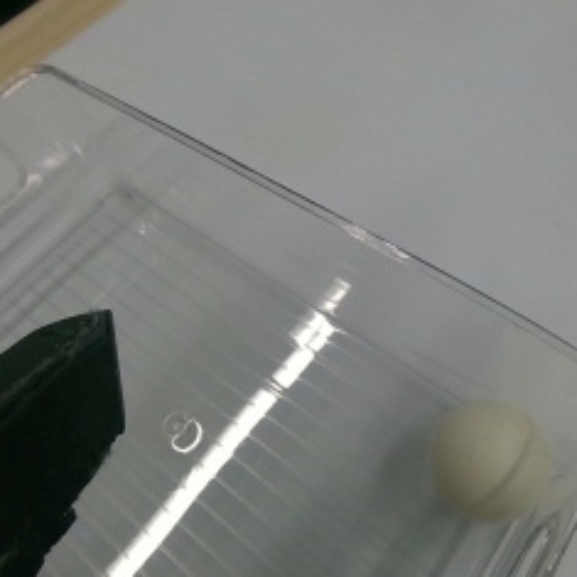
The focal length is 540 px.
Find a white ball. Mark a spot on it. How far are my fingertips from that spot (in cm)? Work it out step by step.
Where the fingertips would meet: pixel (379, 330), depth ≈ 11.4 cm
White ball: pixel (492, 460), depth ≈ 16.7 cm
Forward = object depth - fingertip depth = 16.7 - 11.4 = 5.3 cm
Right of the fingertips ≈ 4.0 cm
Down from the fingertips ≈ 4.4 cm
Straight-line distance = √(forward² + right² + down²) = √(5.3² + 4.0² + 4.4²) = 8.0 cm
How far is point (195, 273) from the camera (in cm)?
26.3
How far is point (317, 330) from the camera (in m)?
0.24
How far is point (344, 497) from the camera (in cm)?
20.8
